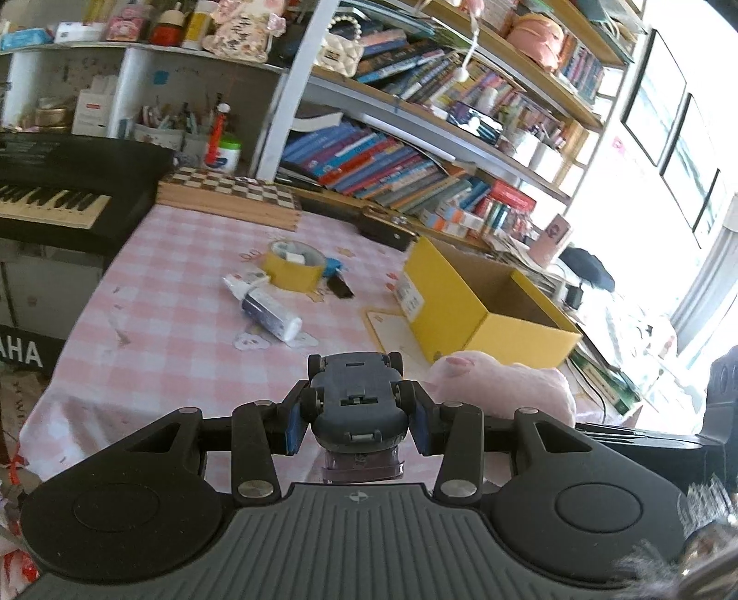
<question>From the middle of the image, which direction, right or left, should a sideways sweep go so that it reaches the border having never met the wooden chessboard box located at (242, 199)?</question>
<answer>right</answer>
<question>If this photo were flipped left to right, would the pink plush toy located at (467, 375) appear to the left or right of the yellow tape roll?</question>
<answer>left</answer>
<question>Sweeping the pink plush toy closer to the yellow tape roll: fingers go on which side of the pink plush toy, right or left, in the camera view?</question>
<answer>right</answer>
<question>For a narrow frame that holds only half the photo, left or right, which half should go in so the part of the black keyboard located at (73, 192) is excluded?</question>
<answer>right</answer>
